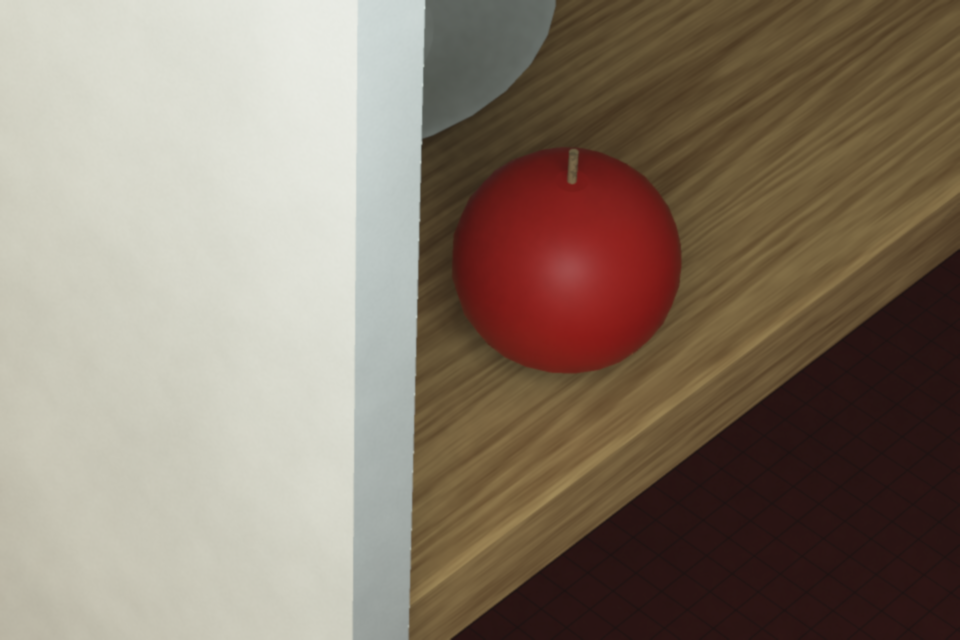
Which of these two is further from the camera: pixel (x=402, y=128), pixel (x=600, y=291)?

Pixel (x=600, y=291).

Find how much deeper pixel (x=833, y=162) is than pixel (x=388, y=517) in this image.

18.2 centimeters.

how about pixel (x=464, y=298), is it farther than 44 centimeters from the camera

Yes.

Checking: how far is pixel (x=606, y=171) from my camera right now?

87.6 centimeters.

